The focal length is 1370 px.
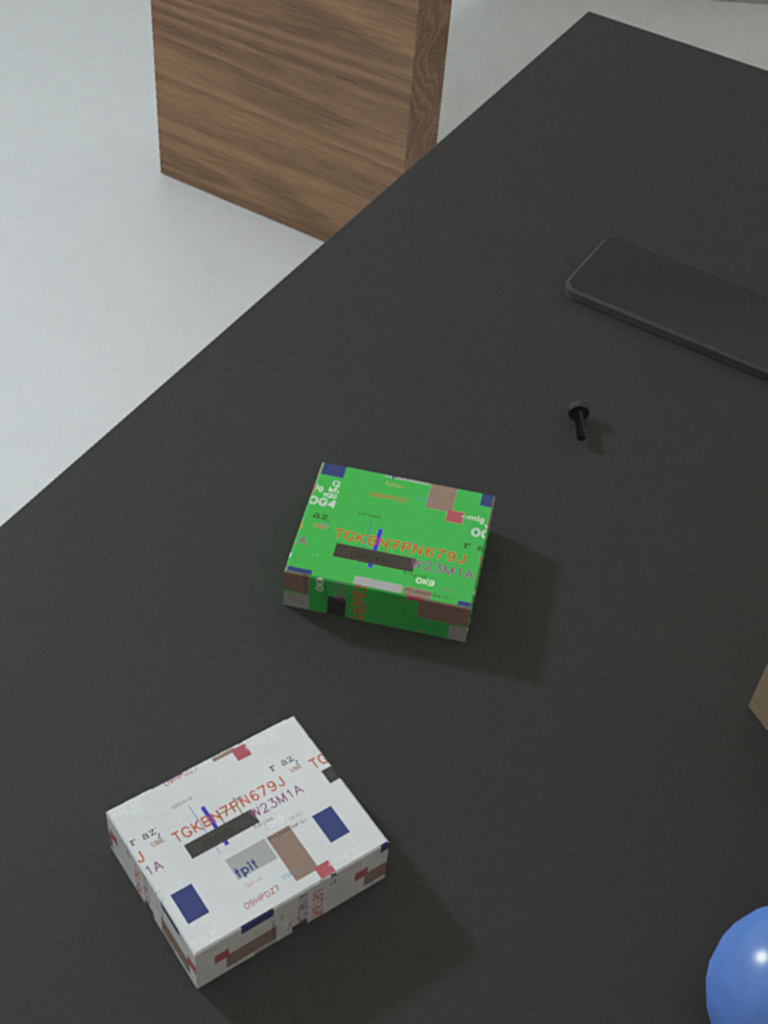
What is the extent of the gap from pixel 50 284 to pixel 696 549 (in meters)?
1.610

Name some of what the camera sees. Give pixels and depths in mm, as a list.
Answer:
- bolt (579, 416): 753 mm

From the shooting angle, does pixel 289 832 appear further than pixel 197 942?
Yes

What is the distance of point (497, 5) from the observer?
285.4cm

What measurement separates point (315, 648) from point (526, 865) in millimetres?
143

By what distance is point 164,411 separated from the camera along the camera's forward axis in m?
0.746

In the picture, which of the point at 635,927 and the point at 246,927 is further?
the point at 635,927

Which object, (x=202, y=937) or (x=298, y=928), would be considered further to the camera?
(x=298, y=928)

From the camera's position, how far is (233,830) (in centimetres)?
53.9

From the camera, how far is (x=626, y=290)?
835mm

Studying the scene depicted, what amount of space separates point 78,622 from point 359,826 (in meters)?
0.181

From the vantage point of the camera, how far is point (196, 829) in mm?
539

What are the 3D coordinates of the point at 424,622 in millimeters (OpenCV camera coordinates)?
(19, 52, 644)

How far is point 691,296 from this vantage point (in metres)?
0.836

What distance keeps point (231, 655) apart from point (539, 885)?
6.91 inches

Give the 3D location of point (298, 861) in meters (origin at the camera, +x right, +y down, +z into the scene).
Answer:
(-0.033, 0.136, 0.532)

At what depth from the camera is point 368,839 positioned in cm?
54.1

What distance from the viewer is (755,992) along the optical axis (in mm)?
480
